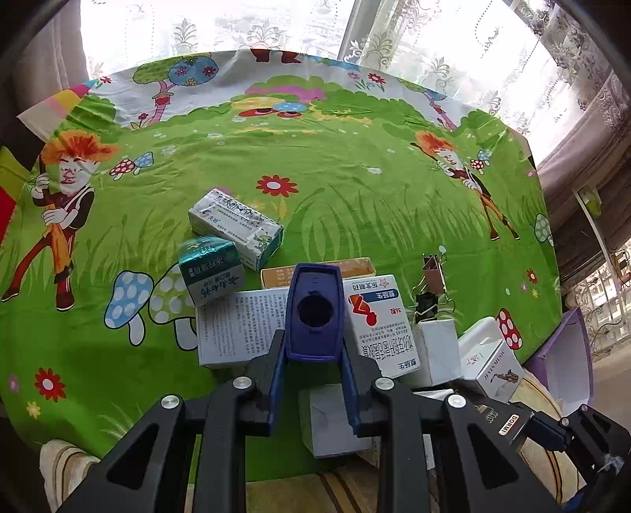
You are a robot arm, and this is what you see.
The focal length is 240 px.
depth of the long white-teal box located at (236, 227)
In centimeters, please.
Close to 17.1 cm.
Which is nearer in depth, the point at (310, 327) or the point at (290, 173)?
the point at (310, 327)
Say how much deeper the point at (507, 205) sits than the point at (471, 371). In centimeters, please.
Just about 20.0 cm.
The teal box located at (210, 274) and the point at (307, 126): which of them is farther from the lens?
That would be the point at (307, 126).
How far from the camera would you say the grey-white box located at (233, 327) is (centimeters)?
It's 12.7 cm away.
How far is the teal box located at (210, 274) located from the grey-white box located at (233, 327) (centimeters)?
About 3.3 cm apart.
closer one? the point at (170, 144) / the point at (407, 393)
The point at (407, 393), it seems.
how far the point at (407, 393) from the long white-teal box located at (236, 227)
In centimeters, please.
They're about 15.3 cm apart.
